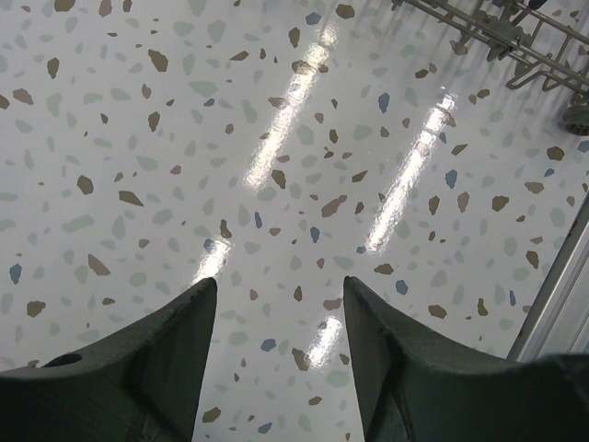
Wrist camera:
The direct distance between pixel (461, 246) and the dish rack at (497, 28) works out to 20 cm.
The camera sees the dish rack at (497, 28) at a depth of 28 cm.
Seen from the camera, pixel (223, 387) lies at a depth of 36 cm.
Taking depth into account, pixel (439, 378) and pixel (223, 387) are 35 cm apart.
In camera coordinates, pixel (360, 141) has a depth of 36 cm.
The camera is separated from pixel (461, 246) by 37 cm.
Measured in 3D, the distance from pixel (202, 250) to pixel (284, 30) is 23 cm.
